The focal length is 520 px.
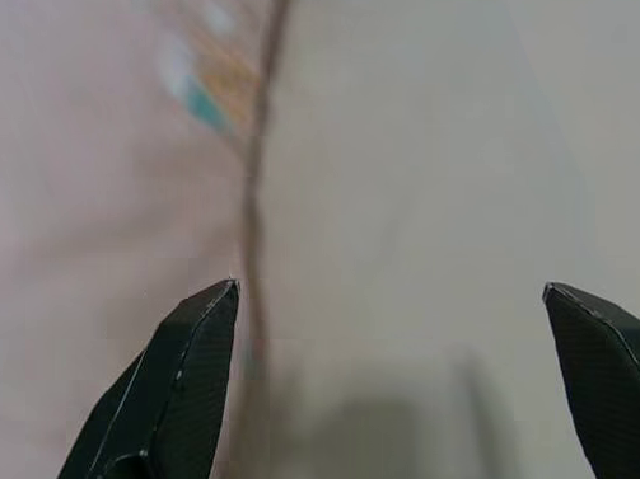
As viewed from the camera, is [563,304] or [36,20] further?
[36,20]

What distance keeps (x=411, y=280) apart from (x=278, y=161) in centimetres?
10.9

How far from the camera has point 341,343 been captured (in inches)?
8.74

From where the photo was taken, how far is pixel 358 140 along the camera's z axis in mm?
287

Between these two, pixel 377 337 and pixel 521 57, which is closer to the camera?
pixel 377 337

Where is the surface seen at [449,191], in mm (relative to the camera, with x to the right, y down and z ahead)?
(64, -24, 250)

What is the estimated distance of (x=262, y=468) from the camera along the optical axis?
203mm

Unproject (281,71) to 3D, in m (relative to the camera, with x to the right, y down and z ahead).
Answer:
(-0.025, -0.111, 0.341)

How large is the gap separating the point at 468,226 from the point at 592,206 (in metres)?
0.055

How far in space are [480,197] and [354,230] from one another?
62 mm

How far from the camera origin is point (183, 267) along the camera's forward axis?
25.3 centimetres

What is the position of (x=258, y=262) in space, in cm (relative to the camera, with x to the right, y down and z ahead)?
(-2.9, 1.1, 25.5)

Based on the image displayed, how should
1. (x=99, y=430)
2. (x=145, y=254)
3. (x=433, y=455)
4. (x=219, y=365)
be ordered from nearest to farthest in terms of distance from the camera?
(x=99, y=430) < (x=219, y=365) < (x=433, y=455) < (x=145, y=254)

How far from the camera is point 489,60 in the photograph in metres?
0.298

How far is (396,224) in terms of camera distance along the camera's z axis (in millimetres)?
248

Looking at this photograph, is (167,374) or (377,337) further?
(377,337)

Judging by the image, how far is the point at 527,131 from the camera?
0.258 metres

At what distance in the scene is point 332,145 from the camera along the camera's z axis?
0.953 feet

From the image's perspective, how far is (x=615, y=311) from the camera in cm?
8.9

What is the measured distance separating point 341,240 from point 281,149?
76 mm

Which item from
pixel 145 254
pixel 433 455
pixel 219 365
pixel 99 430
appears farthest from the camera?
pixel 145 254

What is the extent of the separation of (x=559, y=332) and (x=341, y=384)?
0.121 m

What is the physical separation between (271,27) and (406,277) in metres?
0.235
